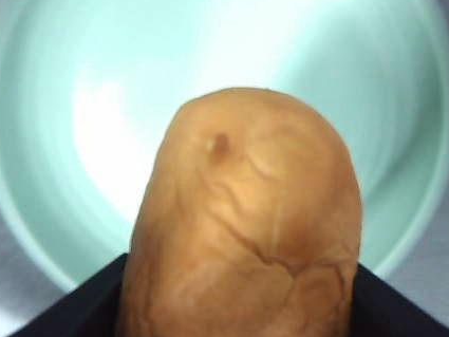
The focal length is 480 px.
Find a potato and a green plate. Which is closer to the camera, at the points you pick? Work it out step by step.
Potato: at (240, 269), depth ≈ 9.2 cm
Green plate: at (142, 6), depth ≈ 22.0 cm
Comparison: 9.2 < 22.0
Closer: potato
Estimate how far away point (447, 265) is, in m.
0.243
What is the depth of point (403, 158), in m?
0.222
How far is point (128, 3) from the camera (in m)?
0.219
